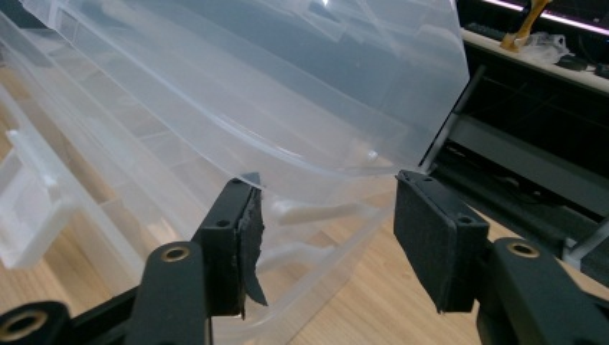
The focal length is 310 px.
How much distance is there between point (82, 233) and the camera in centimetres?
24.2

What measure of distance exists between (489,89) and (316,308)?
169.4cm

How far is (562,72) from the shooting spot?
0.893 meters

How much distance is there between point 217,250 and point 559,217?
2126 millimetres

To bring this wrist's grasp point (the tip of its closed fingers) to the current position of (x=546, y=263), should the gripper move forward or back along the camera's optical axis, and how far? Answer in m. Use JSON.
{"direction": "back", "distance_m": 0.050}

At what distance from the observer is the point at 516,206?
1660 millimetres

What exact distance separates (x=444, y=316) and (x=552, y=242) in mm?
1619

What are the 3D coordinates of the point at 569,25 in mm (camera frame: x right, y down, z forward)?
(977, -542, 1143)

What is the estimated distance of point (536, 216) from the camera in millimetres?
1626

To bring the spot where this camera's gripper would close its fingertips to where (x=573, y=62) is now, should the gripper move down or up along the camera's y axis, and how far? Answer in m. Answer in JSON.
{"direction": "up", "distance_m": 0.361}

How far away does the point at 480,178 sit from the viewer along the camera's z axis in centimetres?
180.8

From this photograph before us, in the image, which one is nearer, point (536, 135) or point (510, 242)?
point (510, 242)

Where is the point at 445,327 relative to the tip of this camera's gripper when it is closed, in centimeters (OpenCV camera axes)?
(11.2, 12.5, 15.2)

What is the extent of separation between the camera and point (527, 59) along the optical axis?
94.7cm

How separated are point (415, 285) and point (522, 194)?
1.828 m

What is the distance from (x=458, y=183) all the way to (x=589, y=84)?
3.055ft

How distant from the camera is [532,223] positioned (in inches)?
61.52

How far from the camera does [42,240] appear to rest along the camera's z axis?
174mm

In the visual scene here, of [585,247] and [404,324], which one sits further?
[585,247]

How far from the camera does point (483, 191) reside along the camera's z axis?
5.605 feet

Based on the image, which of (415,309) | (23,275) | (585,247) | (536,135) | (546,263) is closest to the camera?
(546,263)

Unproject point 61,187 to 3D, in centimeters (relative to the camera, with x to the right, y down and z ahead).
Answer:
(-13.2, 0.8, 16.9)

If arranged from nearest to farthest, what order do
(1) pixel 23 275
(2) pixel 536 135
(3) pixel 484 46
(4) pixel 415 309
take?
(1) pixel 23 275 → (4) pixel 415 309 → (3) pixel 484 46 → (2) pixel 536 135

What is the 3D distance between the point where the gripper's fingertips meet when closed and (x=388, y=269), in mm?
218

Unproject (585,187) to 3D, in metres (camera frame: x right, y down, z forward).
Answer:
(1.176, 0.064, 1.296)

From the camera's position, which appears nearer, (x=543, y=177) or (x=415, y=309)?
(x=415, y=309)

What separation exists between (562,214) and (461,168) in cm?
55.5
